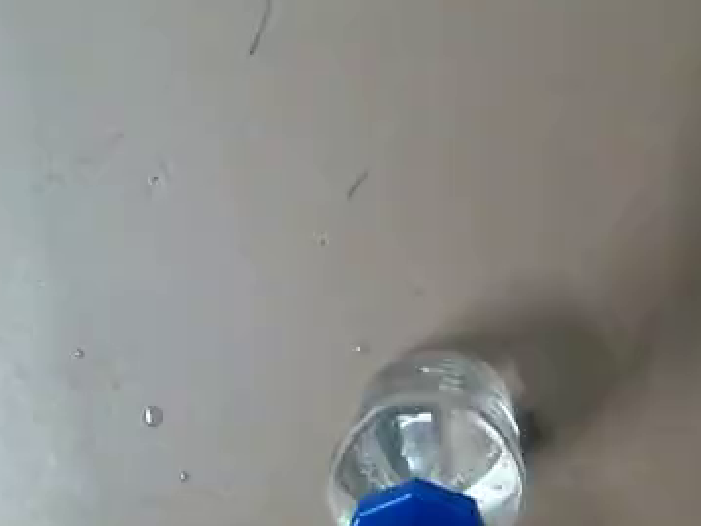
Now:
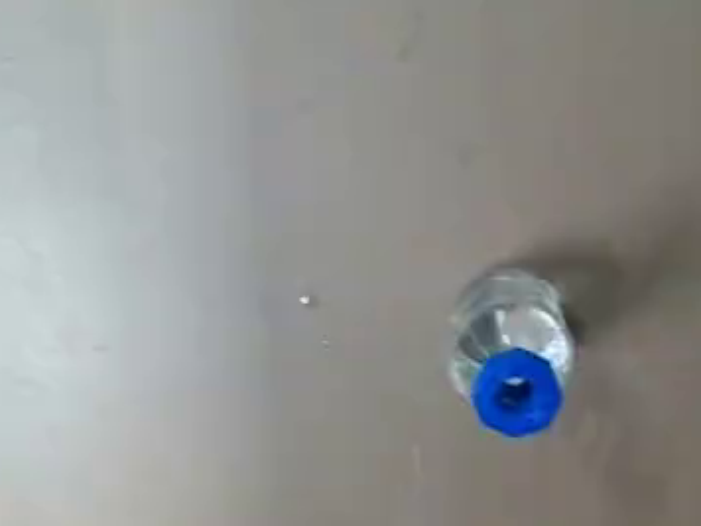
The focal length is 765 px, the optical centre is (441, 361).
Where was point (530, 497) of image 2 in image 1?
out of view
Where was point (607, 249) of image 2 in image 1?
[577, 314]
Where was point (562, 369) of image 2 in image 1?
[506, 505]
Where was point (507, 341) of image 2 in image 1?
[416, 468]
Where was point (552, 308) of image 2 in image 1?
[495, 410]
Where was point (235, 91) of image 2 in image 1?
[19, 121]
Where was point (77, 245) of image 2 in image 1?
out of view
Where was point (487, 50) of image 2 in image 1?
[374, 36]
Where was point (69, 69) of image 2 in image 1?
out of view
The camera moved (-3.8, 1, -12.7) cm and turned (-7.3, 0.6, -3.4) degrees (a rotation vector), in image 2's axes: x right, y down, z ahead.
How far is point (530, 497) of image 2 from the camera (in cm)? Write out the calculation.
Match in image 1: out of view, so can't triangulate
Depth by eye ~ 44.6 cm
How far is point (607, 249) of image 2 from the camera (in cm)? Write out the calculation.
Match in image 1: (577, 314)
Lens distortion: small
With the camera's turn undone = (577, 314) rotated by (7.3, -0.6, 3.4) degrees = (576, 223)
Disparity in x = 576 - 607 = -31 px
Pixels from centre = 576 - 441 = 135 px
Depth = (focal length * move right - pixels from centre * move ahead) / disparity = (765 * (-3.8) - 135 * (-12.7)) / (-31) = (-2907 - (-1714.5)) / (-31) = -1192.5 / (-31) = 38.5 cm
